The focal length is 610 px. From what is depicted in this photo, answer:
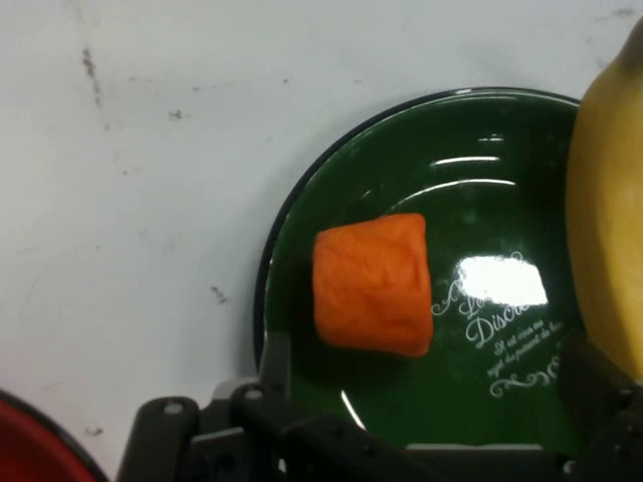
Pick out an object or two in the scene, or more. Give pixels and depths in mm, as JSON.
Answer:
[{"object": "soft orange chunk", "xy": [373, 284], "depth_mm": 239}]

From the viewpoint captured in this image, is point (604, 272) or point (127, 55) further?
point (127, 55)

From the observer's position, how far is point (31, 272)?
302 mm

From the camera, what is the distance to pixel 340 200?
0.30m

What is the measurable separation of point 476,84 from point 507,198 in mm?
73

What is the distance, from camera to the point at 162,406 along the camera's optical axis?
0.12 m

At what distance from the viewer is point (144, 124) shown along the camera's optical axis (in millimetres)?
333

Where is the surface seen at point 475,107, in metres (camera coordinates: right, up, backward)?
(0.075, 0.065, -0.300)

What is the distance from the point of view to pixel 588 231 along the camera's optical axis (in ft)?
0.88

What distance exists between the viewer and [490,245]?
0.30 metres

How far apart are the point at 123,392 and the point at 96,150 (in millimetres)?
130

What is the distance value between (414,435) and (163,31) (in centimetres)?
26.1

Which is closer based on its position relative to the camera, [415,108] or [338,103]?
[415,108]

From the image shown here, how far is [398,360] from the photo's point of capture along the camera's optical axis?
0.28 m

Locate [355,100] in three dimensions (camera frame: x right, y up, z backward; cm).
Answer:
(1.8, 7.8, -33.8)

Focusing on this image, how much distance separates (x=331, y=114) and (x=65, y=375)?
0.19 meters

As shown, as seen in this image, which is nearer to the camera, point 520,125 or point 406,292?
point 406,292

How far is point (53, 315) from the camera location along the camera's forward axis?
0.965ft
